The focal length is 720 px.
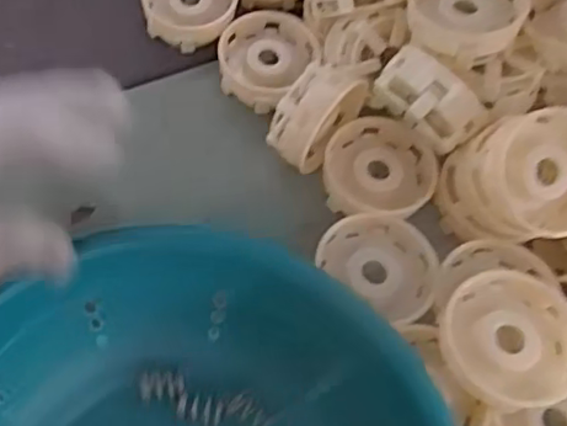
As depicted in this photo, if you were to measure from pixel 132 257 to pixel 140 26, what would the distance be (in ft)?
0.705

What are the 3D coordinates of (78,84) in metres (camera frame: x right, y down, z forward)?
(-0.094, -0.058, 0.312)

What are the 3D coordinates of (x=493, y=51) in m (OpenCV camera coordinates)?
(0.119, -0.095, 0.431)

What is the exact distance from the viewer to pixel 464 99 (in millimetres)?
418

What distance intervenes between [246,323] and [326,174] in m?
0.119

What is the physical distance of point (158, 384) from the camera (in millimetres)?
401

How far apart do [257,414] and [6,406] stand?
13.3 centimetres

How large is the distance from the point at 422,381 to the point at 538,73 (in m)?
0.205

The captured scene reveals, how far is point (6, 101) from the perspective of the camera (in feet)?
0.980

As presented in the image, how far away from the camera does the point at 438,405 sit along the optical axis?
0.347 m

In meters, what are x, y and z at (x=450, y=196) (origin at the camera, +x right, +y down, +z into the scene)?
(0.096, -0.011, 0.447)

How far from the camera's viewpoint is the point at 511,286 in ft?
1.354

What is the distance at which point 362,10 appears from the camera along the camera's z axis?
0.457m

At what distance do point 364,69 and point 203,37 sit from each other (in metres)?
0.115

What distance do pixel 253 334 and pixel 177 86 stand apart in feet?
0.611

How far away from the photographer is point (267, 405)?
40.2 centimetres

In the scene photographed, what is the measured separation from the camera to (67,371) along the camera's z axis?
0.389m

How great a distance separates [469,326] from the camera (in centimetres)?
40.0
